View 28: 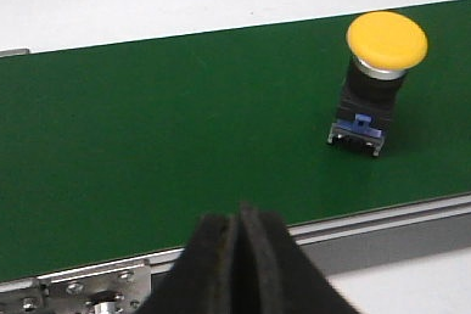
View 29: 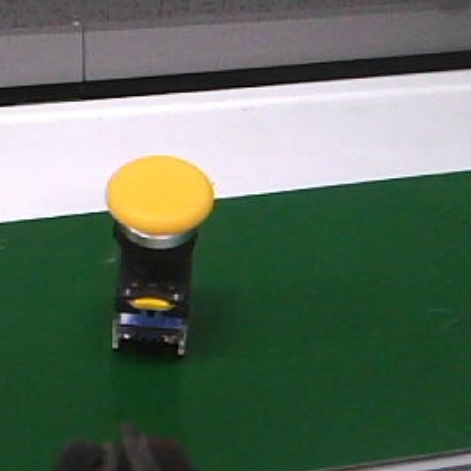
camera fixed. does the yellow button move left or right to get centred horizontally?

right

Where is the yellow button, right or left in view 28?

right

